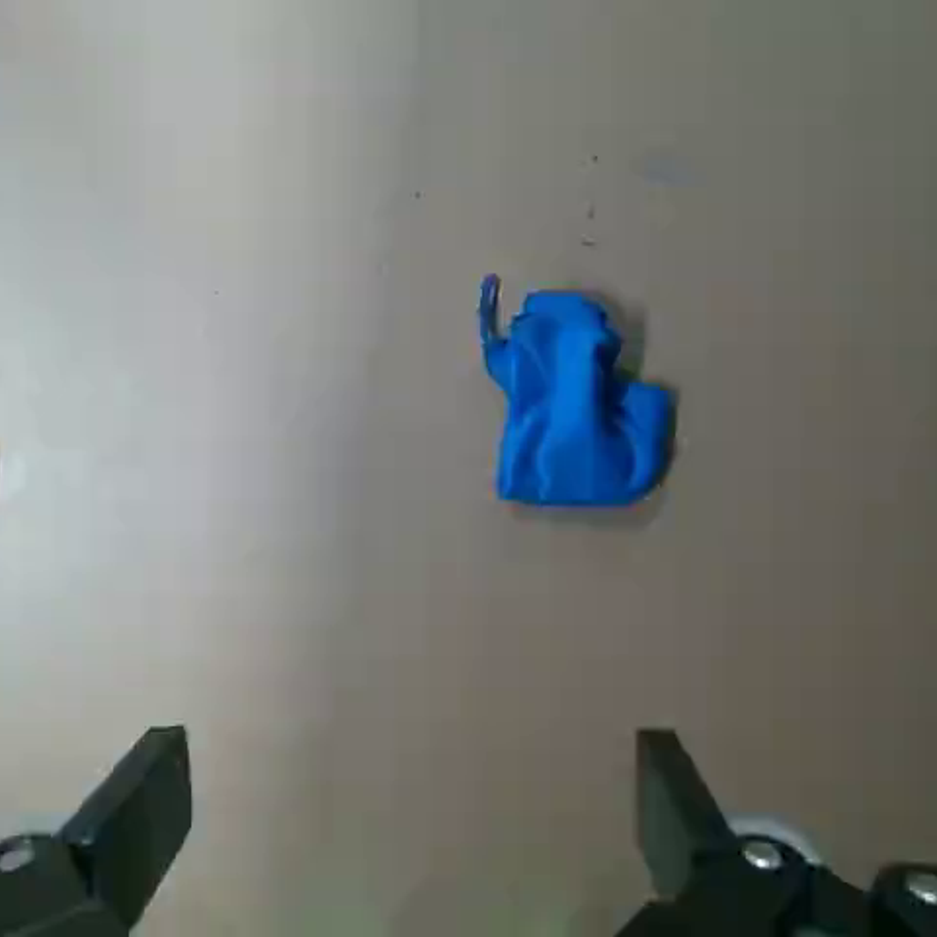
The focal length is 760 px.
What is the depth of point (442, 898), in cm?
61.0
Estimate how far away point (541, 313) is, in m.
0.507
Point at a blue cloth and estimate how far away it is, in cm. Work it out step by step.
Location: (588, 430)
Opposite edges: (575, 293), (575, 504)
Apparent span = 504 − 293 = 211 px
Real span ≈ 14.4 cm
Distance = focal length × real span / apparent span = 760 × 14.4 / 211 = 51.9 cm
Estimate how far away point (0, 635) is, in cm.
57.8
